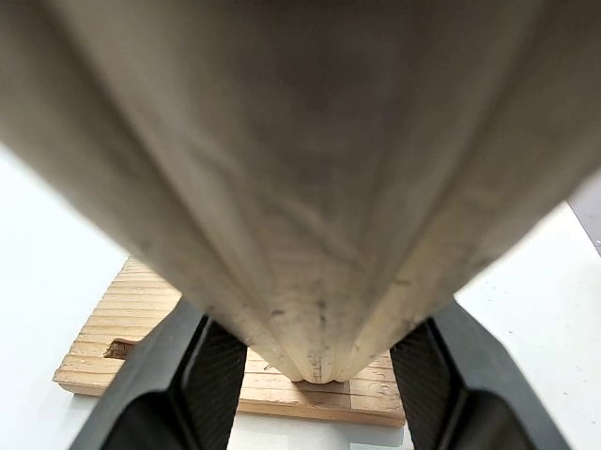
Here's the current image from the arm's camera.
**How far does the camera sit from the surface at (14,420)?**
~18.8 centimeters

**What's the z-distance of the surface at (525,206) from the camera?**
~4.1 centimeters

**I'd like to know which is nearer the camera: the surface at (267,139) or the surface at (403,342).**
the surface at (267,139)

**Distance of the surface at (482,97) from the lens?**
~3.1 centimeters

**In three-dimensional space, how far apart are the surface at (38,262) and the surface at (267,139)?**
~36.5 centimeters

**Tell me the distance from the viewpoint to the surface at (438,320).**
~6.3 centimeters

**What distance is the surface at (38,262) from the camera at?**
~28.3 centimeters

